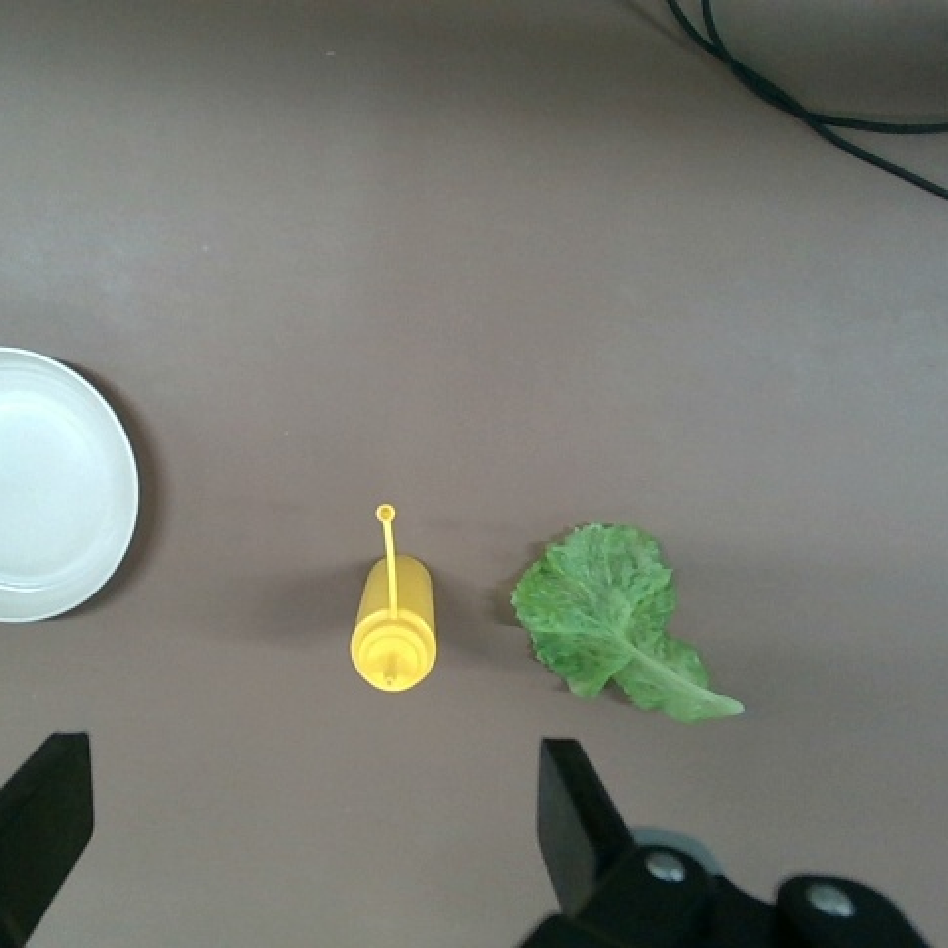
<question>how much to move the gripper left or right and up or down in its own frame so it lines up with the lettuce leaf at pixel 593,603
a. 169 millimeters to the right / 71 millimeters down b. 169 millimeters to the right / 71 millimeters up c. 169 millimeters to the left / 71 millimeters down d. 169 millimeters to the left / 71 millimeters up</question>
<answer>a. 169 millimeters to the right / 71 millimeters down</answer>
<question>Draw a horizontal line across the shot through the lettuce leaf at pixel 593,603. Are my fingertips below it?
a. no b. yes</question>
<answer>b. yes</answer>
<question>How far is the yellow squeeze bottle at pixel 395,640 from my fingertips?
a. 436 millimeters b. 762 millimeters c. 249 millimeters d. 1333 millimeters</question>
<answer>c. 249 millimeters</answer>
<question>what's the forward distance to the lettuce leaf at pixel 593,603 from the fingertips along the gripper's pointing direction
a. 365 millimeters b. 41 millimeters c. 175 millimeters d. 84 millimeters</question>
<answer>a. 365 millimeters</answer>
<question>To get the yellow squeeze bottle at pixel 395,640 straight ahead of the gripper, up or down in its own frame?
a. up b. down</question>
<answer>b. down</answer>
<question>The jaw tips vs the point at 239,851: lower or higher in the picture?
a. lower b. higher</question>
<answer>b. higher</answer>
